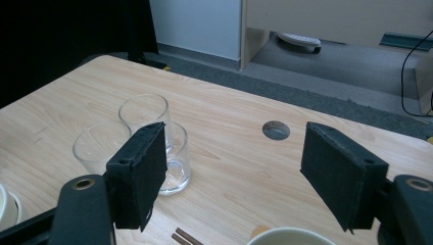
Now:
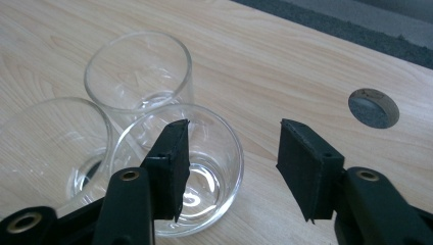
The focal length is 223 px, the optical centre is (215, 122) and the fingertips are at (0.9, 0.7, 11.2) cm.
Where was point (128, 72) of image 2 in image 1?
[135, 120]
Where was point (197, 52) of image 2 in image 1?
[176, 107]
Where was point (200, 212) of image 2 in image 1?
[173, 184]
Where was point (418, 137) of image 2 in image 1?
[299, 143]
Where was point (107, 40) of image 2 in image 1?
[122, 103]
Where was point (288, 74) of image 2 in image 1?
[229, 116]
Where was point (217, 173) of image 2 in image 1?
[184, 166]
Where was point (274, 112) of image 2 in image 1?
[219, 135]
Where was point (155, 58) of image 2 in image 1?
[152, 112]
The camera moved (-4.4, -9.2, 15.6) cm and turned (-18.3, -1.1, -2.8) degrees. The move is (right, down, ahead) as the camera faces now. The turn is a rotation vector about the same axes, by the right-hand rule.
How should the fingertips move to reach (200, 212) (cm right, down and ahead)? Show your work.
Match in image 1: (173, 184)
Lens distortion: small
Corrected for the turn = (173, 184) rotated by (18.3, 1.1, 2.8) degrees = (178, 109)
Shift in y = 109 - 212 = -103 px
Pixels from centre = 109 - 122 = -13 px
Depth = (focal length * move down - pixels from centre * move ahead) / shift = (223 * (-9.2) - (-13) * 15.6) / (-103) = (-2051.6 - (-202.8)) / (-103) = -1848.8 / (-103) = 17.9 cm
Right of the camera = (x - centre x) * depth / focal length = (200 - 215) * 17.9 / 223 = -1.2 cm
Down from the camera = (y - centre y) * depth / focal length = (212 - 122) * 17.9 / 223 = 7.2 cm
From the fingertips = (right, down, depth) - fingertips = (-1.2, 7.2, 17.9) - (0.9, 0.7, 11.2) = (-2.1, 6.5, 6.7) cm
Would closing now pinch that exact spot? no
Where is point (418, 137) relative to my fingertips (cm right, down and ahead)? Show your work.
Match in image 1: (299, 143)
Lens distortion: small
Corrected for the turn = (299, 143) rotated by (18.3, 1.1, 2.8) degrees = (306, 75)
Shift in x = 306 - 418 = -112 px
Pixels from centre = 306 - 215 = 91 px
Depth = (focal length * move right - pixels from centre * move ahead) / shift = (223 * (-4.4) - 91 * 15.6) / (-112) = (-981.2 - 1419.6) / (-112) = -2400.8 / (-112) = 21.4 cm
Right of the camera ~ 19.7 cm
Down from the camera ~ 1.5 cm
From the fingertips = (right, down, depth) - fingertips = (19.7, 1.5, 21.4) - (0.9, 0.7, 11.2) = (18.8, 0.8, 10.2) cm
Would closing now pinch that exact spot? no
